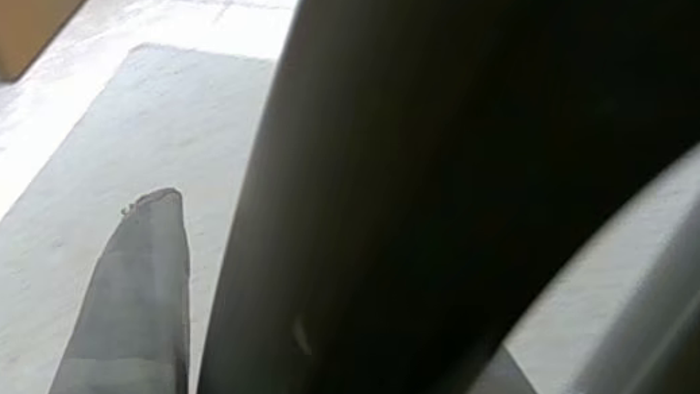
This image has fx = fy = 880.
Input: How much distance separates the camera from the spot at (62, 278)?
Output: The distance from the camera to the spot at (62, 278) is 49.0cm.
Input: How much distance separates the camera from the spot at (0, 99)?
Output: The distance from the camera to the spot at (0, 99) is 214.8cm.
Input: How much distance separates the camera from the spot at (153, 149)?
Output: The distance from the camera to the spot at (153, 149) is 56.8cm.
Input: How much distance separates the camera from the spot at (73, 182)?
Output: The distance from the camera to the spot at (73, 182) is 55.1cm.
Input: How much distance separates the camera from the spot at (61, 91)?
Output: The distance from the camera to the spot at (61, 91) is 213.9cm.
Input: How much distance separates the camera from the spot at (181, 136)?
Output: The distance from the camera to the spot at (181, 136) is 57.5cm.
